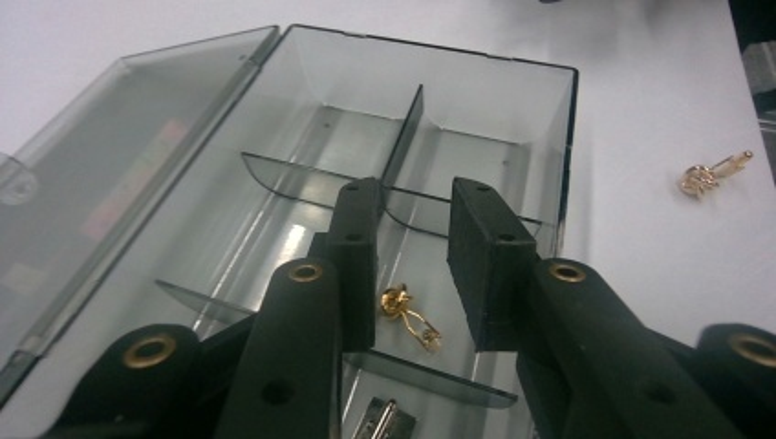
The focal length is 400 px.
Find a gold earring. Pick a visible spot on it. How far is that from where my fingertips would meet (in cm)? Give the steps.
Where the fingertips would meet: pixel (424, 242), depth ≈ 11.2 cm
Gold earring: pixel (409, 311), depth ≈ 14.4 cm
Forward = object depth − fingertip depth = 14.4 − 11.2 = 3.2 cm
Right of the fingertips ≈ -0.2 cm
Down from the fingertips ≈ 2.7 cm
Distance = √(forward² + right² + down²) = √(3.2² + (-0.2)² + 2.7²) = 4.2 cm
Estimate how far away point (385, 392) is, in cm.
13.1
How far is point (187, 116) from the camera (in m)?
0.21
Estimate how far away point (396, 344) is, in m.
0.14
